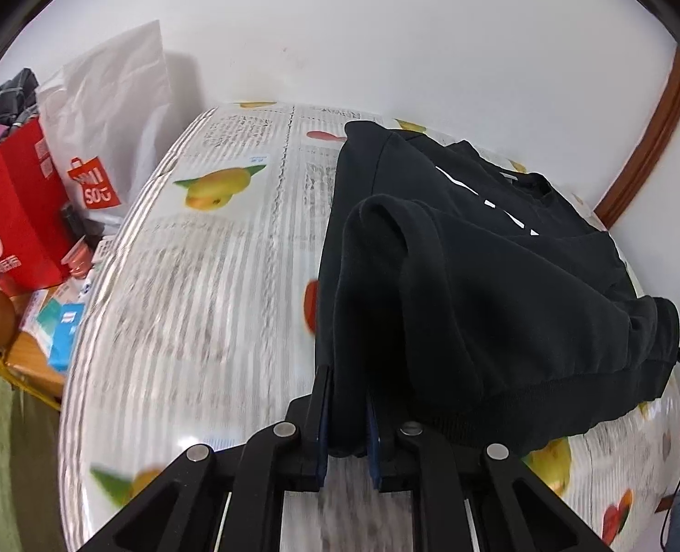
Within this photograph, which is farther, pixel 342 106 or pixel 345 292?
pixel 342 106

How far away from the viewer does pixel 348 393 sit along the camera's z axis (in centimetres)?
9.2

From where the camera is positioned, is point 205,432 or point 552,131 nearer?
point 205,432

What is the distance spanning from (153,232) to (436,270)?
19.7cm

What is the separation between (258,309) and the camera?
16.4 cm

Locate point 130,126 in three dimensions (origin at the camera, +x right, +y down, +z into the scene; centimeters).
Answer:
(-28.1, -21.0, 26.4)

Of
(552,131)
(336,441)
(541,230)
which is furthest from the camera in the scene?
(552,131)

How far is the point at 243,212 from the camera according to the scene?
0.683 ft

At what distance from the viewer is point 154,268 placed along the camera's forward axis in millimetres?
163

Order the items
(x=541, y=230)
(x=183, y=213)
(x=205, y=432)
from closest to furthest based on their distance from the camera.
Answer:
(x=205, y=432)
(x=183, y=213)
(x=541, y=230)

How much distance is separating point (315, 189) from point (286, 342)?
14.6 cm

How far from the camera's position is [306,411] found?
3.27 inches

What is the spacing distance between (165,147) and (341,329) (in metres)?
0.40

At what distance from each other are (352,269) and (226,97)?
1.400ft

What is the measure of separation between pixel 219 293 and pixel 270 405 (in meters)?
0.07

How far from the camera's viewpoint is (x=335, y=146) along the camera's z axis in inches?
11.97

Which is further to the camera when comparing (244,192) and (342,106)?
(342,106)

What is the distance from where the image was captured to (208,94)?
347mm

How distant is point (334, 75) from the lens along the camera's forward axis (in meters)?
0.35

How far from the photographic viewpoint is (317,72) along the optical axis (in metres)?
0.35

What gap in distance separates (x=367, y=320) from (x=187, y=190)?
0.20m

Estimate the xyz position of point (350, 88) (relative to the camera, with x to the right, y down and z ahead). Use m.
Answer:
(0.015, -0.296, 0.375)

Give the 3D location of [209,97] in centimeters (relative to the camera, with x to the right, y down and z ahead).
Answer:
(-20.7, -29.1, 35.1)
